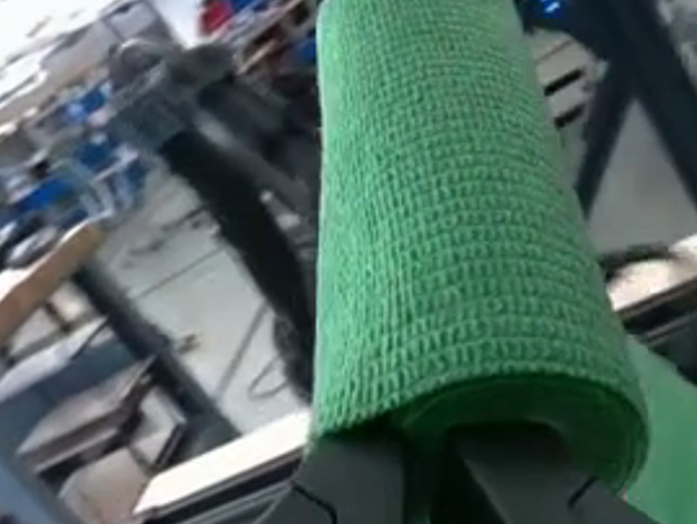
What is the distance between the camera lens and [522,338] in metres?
0.094

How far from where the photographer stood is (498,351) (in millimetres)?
93

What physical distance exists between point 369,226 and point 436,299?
0.062 feet

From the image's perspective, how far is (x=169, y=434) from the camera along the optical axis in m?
2.185

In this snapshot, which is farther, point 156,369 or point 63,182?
point 63,182

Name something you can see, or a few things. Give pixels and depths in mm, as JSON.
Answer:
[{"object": "roll", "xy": [454, 185], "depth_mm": 113}]

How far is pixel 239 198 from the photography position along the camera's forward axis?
651 millimetres

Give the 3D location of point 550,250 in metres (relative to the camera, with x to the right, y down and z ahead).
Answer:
(0.026, -0.001, 0.107)

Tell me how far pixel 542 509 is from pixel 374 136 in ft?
0.230

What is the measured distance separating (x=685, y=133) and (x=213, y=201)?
1.141ft

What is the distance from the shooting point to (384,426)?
0.087m

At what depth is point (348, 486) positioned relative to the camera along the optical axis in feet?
0.238

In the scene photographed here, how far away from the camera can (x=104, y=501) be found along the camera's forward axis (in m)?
2.014

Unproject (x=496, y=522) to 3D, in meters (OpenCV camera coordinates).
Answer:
(0.013, 0.023, 0.073)

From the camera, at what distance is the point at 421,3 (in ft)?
0.480

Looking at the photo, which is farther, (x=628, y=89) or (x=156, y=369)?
(x=156, y=369)

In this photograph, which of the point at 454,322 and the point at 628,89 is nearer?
the point at 454,322

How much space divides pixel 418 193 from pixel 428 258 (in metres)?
0.012
